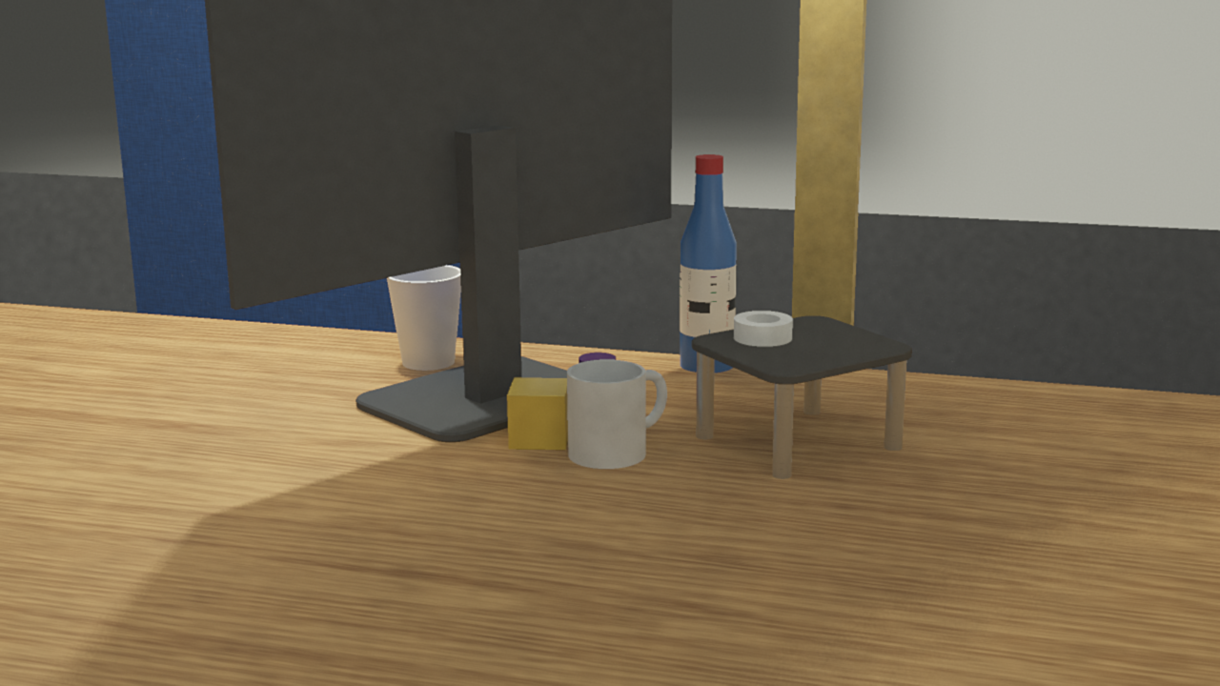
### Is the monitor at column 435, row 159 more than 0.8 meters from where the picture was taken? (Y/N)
Y

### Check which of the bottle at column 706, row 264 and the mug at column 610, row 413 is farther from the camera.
That's the bottle.

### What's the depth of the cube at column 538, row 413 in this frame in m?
Looks like 1.36 meters.

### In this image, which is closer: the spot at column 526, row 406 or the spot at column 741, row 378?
Should be the spot at column 526, row 406.

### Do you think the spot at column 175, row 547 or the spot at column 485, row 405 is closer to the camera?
The spot at column 175, row 547 is closest.

